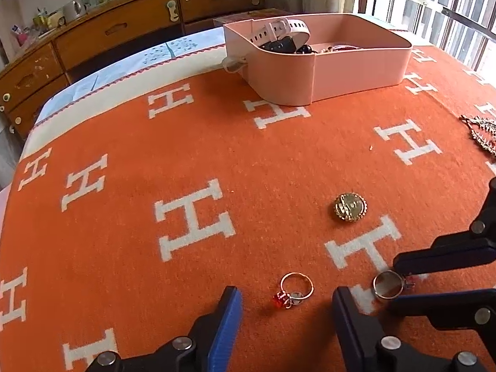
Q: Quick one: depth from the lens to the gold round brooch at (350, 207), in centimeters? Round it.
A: 15 cm
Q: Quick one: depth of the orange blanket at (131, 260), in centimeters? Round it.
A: 14 cm
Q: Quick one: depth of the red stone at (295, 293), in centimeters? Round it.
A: 13 cm
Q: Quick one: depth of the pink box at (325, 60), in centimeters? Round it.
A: 18 cm
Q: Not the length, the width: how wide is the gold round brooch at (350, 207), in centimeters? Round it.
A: 2 cm
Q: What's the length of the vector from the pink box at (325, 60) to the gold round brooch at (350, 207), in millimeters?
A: 125 mm
